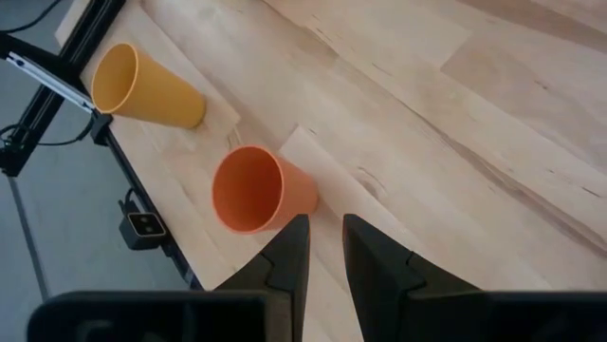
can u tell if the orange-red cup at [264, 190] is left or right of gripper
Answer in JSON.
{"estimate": "left"}
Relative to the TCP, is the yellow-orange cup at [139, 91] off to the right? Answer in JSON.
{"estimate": false}
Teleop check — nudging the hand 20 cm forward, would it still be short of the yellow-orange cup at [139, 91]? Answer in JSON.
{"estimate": true}
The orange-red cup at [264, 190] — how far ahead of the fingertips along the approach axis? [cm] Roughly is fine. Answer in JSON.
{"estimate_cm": 21}
